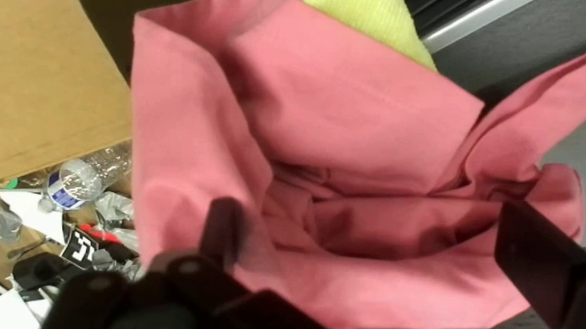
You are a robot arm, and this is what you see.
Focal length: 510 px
Looking at this photo, what's the depth of the can seen at (452, 133)? Answer in a sentence.
=> This photo doesn't show any can.
What is the direct line distance between the point at (92, 207) and the point at (432, 204)? Answer in a sentence.
=> The point at (92, 207) and the point at (432, 204) are 67 centimeters apart.
What's the depth of the crumpled pink t-shirt seen at (360, 119) in this frame? Answer in a sentence.
=> From where the picture was taken, the crumpled pink t-shirt seen at (360, 119) is about 19 centimeters away.
Can you tell how far the point at (535, 139) is from the camera? Answer in a sentence.
=> The camera sees the point at (535, 139) at a depth of 21 centimeters.
